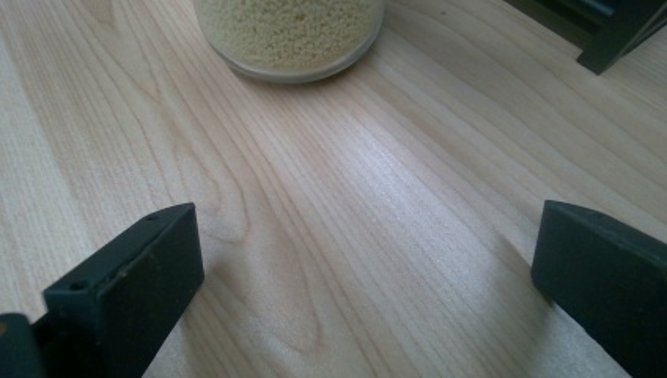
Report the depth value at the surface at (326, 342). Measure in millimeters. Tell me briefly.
Along the camera's viewing axis, the surface at (326, 342) is 83 millimeters out.
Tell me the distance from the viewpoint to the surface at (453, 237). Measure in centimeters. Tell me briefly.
From the lens, the surface at (453, 237) is about 9.5 centimeters away.
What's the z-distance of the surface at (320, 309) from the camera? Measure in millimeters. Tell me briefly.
In this image, the depth of the surface at (320, 309) is roughly 87 millimeters.
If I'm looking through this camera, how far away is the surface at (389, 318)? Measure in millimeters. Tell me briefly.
Measured from the camera, the surface at (389, 318) is 86 millimeters away.
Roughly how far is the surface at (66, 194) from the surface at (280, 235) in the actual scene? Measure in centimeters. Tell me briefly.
The real-world distance between the surface at (66, 194) and the surface at (280, 235) is approximately 6.4 centimeters.
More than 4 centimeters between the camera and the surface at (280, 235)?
yes
